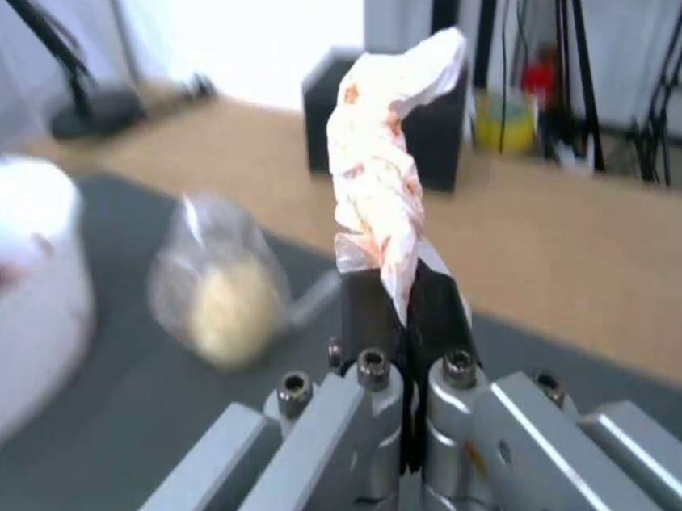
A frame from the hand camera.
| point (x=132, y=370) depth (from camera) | 0.350 m. |
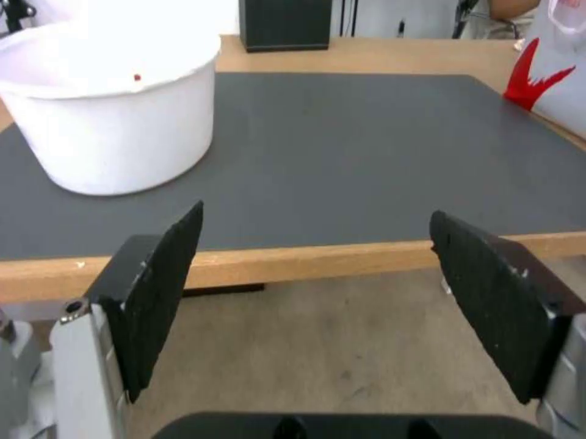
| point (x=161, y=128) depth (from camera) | 0.286 m. |
